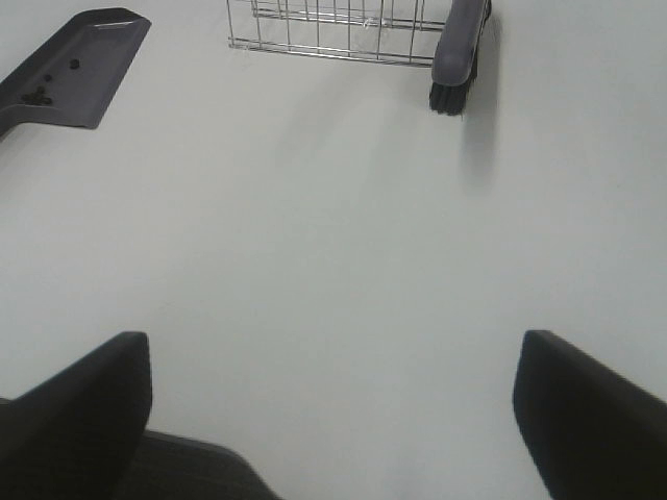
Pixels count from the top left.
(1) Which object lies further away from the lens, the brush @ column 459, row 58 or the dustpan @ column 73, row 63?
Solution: dustpan
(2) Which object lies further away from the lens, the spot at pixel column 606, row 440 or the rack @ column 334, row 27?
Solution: rack @ column 334, row 27
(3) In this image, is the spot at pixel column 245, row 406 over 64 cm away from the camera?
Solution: no
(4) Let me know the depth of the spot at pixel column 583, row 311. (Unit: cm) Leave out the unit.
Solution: 38.1
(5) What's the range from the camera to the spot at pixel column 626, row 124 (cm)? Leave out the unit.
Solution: 51.6
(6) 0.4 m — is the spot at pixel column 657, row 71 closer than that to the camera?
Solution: no
